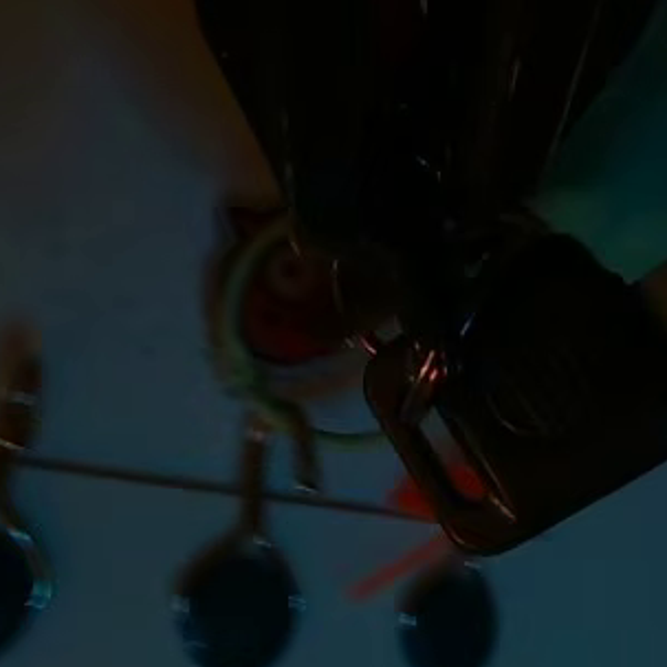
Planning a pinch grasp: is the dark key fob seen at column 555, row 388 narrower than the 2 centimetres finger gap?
no
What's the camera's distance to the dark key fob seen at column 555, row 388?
92 millimetres
